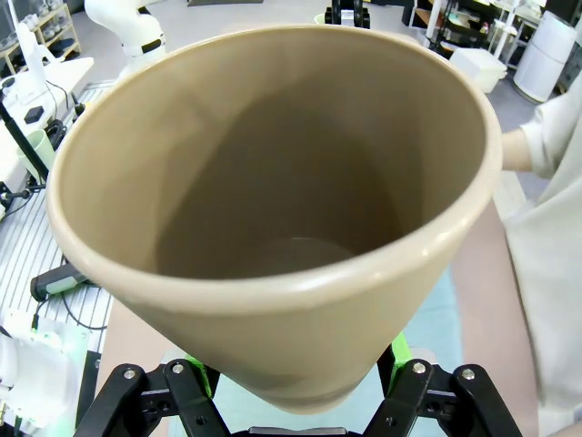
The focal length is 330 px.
**Question:** how far apart pixel x=443, y=288 and pixel x=205, y=24
a) 66 in
b) 128 in
**Answer:** b) 128 in

**Question:** For this image, determine the depth of pixel x=205, y=24.
a) 50 in
b) 225 in
c) 478 in
d) 106 in
**Answer:** d) 106 in

**Question:** Range to pixel x=473, y=239?
a) 10 in
b) 6 in
c) 18 in
d) 3 in
**Answer:** c) 18 in

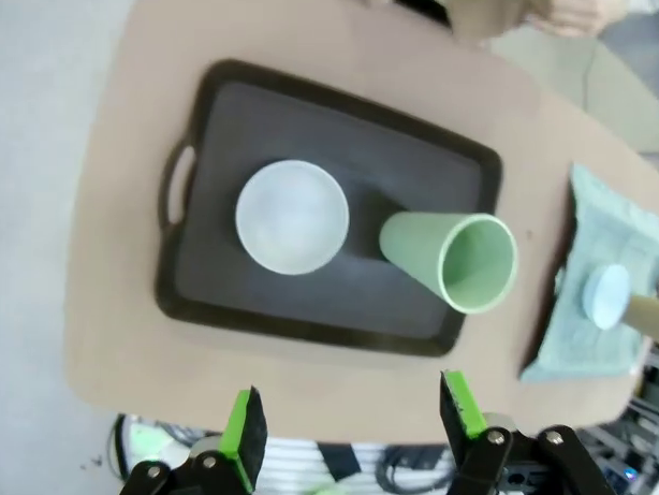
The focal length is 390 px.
**Question:** how far apart pixel x=348, y=173 and pixel x=165, y=92
a) 5 in
b) 9 in
**Answer:** b) 9 in

**Question:** For this image, determine the depth of pixel x=423, y=148.
a) 5 in
b) 20 in
c) 8 in
d) 13 in
**Answer:** b) 20 in

**Question:** Range to pixel x=225, y=267?
a) 9 in
b) 17 in
**Answer:** b) 17 in

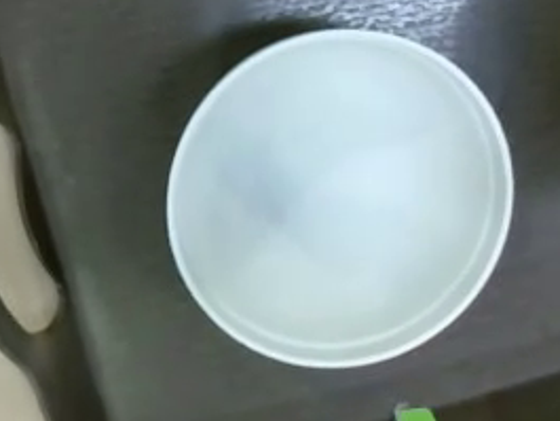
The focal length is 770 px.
**Question:** how far apart pixel x=263, y=396 and pixel x=144, y=413
a) 2 in
b) 1 in
**Answer:** a) 2 in

**Question:** For this image, determine the depth of pixel x=144, y=413.
a) 27 in
b) 3 in
c) 6 in
d) 13 in
**Answer:** d) 13 in

**Question:** Range to pixel x=227, y=22?
a) 22 in
b) 11 in
c) 44 in
**Answer:** b) 11 in

